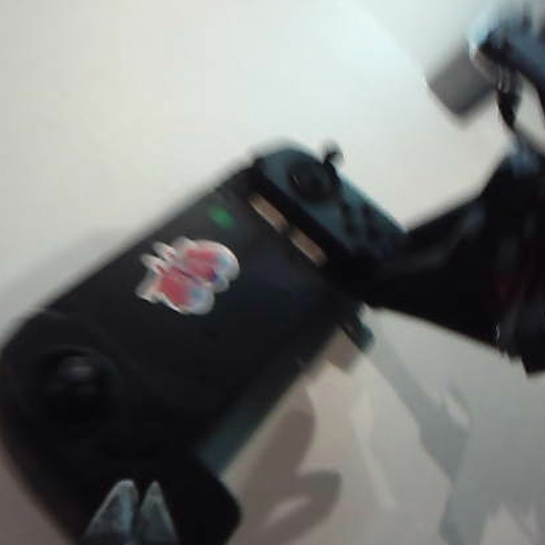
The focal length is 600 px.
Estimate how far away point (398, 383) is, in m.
0.327
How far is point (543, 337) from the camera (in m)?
0.213
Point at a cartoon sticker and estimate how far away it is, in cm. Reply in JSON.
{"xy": [188, 270], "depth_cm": 26.5}
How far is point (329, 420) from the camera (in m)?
0.296
